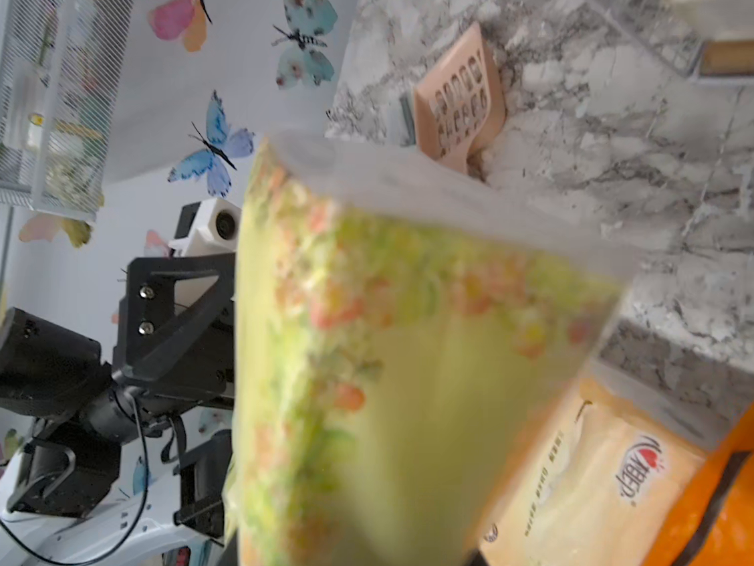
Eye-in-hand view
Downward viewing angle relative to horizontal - 33°
